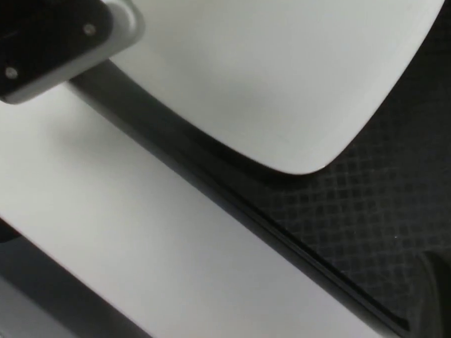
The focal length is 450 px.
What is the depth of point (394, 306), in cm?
34.0
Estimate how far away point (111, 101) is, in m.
0.355
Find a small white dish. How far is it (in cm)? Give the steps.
Location: (273, 57)
Edge pixels: (130, 76), (399, 76)
Span in pixels = 399 − 130 = 269 px
True span ≈ 20.9 cm
Distance = focal length × true span ÷ span in pixels = 450 × 20.9 ÷ 269 = 35.0 cm
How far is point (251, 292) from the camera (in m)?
0.334
